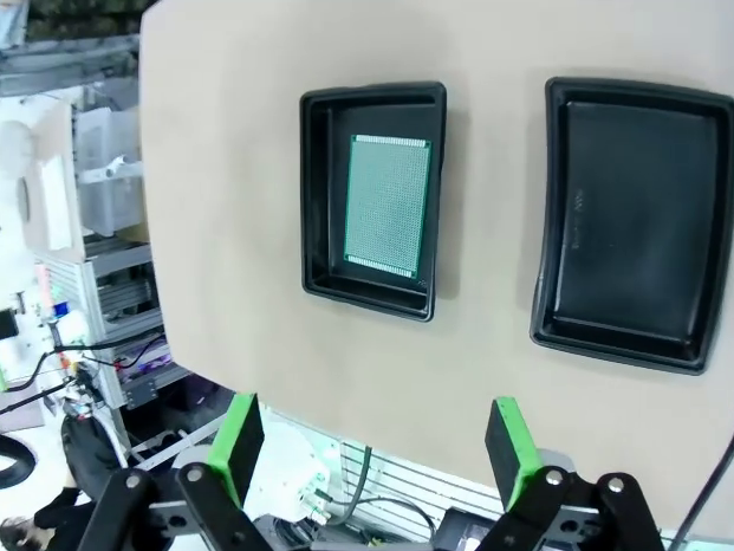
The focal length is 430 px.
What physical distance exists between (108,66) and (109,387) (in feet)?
5.979

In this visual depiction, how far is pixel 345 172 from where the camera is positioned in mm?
384

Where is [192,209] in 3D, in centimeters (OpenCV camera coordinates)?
(-23.7, -9.0, 53.7)

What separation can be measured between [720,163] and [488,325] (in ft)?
0.745

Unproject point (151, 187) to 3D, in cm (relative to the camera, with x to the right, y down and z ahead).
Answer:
(-33.2, -13.8, 58.7)

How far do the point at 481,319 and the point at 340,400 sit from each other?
0.657 ft

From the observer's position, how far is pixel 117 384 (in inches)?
57.04

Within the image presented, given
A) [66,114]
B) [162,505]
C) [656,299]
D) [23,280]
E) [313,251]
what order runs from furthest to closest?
[23,280] → [66,114] → [313,251] → [656,299] → [162,505]

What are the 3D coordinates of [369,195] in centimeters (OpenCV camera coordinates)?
(0.2, -7.2, 37.7)

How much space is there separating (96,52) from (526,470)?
262.8 cm

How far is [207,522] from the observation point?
76 millimetres

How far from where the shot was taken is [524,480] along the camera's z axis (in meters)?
0.096

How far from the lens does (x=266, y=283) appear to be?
1.587 ft

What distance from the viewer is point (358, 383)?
1.448 feet

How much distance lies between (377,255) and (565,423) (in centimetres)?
22.7

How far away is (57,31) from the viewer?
1.196m

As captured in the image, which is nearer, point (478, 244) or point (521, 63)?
point (521, 63)

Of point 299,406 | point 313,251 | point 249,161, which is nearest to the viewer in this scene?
point 313,251

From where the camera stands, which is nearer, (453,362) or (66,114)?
(453,362)

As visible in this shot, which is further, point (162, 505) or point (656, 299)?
point (656, 299)

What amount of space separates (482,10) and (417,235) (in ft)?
0.651

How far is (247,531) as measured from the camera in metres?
0.075

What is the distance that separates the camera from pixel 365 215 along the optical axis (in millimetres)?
384
